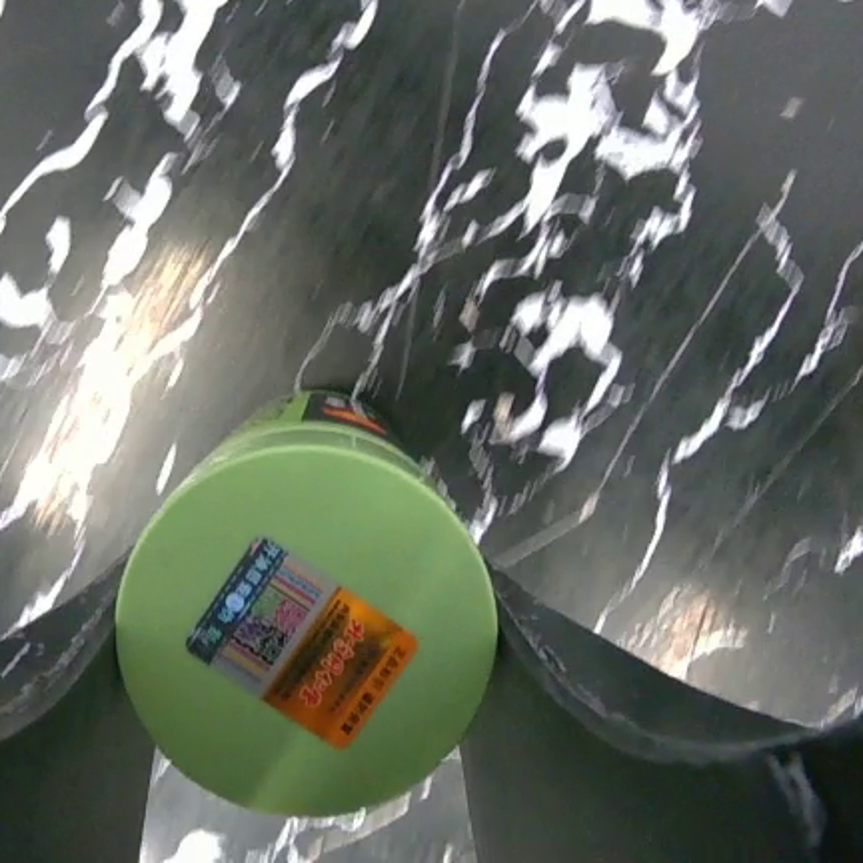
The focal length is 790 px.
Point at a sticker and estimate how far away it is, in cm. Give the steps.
Pixel: (282, 632)
Edge pixels: (219, 589), (382, 695)
Span in the image = √((382 - 219)² + (695 - 589)²) = 194 px
Actual span ≈ 2.5 cm
Depth = focal length × actual span / span in the image = 790 × 2.5 / 194 = 10.2 cm
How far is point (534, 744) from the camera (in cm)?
8.6
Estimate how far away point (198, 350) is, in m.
0.212
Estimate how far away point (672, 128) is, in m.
0.190
